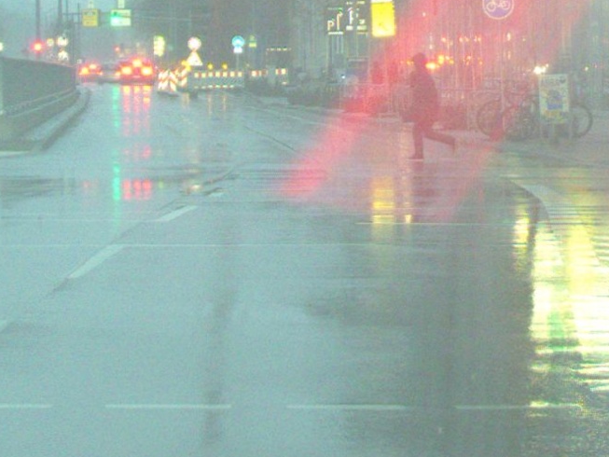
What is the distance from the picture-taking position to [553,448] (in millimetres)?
56757

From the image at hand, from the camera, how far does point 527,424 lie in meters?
57.1

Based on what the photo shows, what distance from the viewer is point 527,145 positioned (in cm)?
5680

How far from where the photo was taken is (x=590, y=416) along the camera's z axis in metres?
57.0
